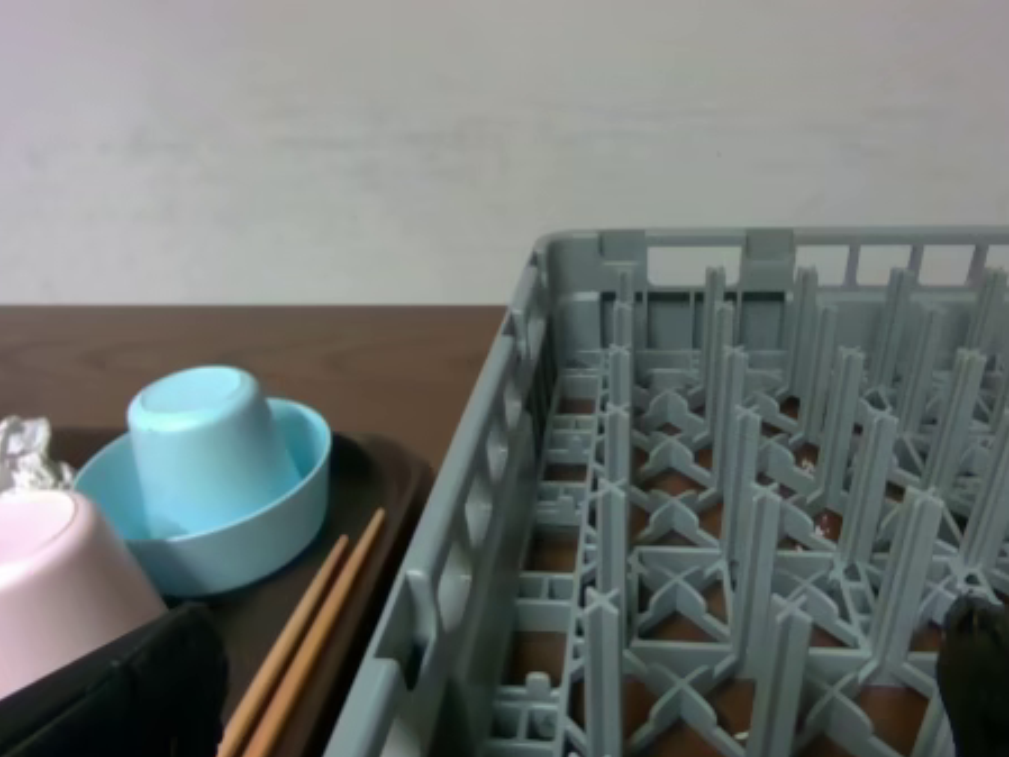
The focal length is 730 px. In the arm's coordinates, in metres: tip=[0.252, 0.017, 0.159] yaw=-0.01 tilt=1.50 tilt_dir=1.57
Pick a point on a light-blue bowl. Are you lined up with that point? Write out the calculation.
Light-blue bowl: at (205, 562)
Spot straight below the gripper: below the image
Gap right in the image: about -0.174 m
Gap up in the image: about 0.183 m
Image right, in the arm's axes = (cos(yaw), sin(yaw)) = (cos(-0.01), sin(-0.01)) = (1.000, -0.010)
Image up, in the arm's axes = (-sin(yaw), cos(yaw)) = (0.010, 1.000)
Move = gap right * image right + gap up * image up = -0.174 * (1.000, -0.010) + 0.183 * (0.010, 1.000) = (-0.172, 0.185) m
New position = tip + move = (0.252, 0.017) + (-0.172, 0.185) = (0.080, 0.202) m
Distance to move = sqrt((-0.172)^2 + 0.185^2) = 0.253 m
Lined up (within 0.02 m)? 0.253 >= 0.02, so no
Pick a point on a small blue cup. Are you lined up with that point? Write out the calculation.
Small blue cup: at (210, 450)
Spot straight below the gripper: below the image
Gap right in the image: about -0.162 m
Gap up in the image: about 0.197 m
Image right, in the arm's axes = (cos(yaw), sin(yaw)) = (cos(-0.01), sin(-0.01)) = (1.000, -0.010)
Image up, in the arm's axes = (-sin(yaw), cos(yaw)) = (0.010, 1.000)
Move = gap right * image right + gap up * image up = -0.162 * (1.000, -0.010) + 0.197 * (0.010, 1.000) = (-0.160, 0.199) m
New position = tip + move = (0.252, 0.017) + (-0.160, 0.199) = (0.092, 0.216) m
Distance to move = sqrt((-0.160)^2 + 0.199^2) = 0.255 m
Lined up (within 0.02 m)? 0.255 >= 0.02, so no
